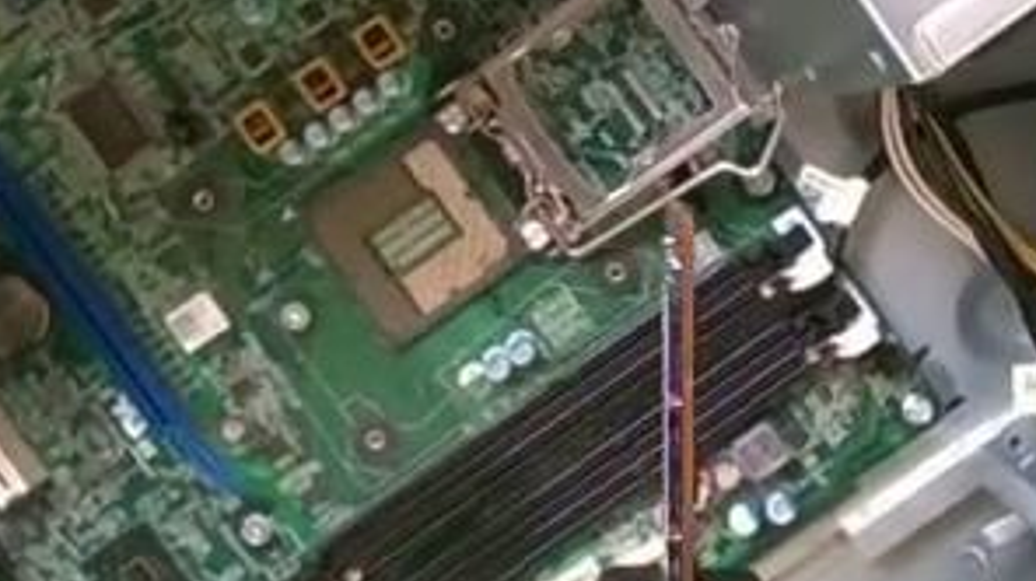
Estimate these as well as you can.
Operator: Splitting the image down the middle, would the right piece hold less or more of the motherboard near (197, 274) than the left piece?
a: less
b: more
Robot: a
Operator: Looking at a transparency of this image from its reverse side, is the motherboard near (197, 274) to the left or right?
a: right
b: left
Robot: a
